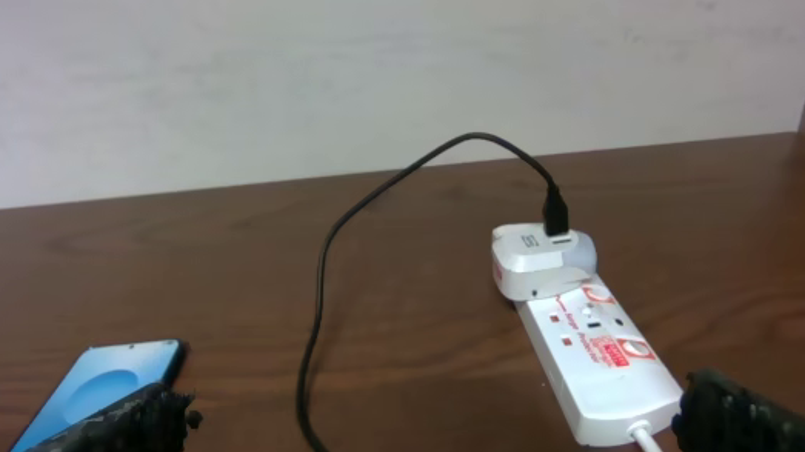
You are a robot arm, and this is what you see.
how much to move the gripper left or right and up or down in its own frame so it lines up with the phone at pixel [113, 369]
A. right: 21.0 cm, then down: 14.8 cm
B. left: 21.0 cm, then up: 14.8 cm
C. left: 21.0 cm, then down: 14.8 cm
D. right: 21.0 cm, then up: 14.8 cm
C
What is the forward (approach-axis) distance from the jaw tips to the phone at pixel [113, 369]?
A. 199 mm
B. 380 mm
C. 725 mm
A
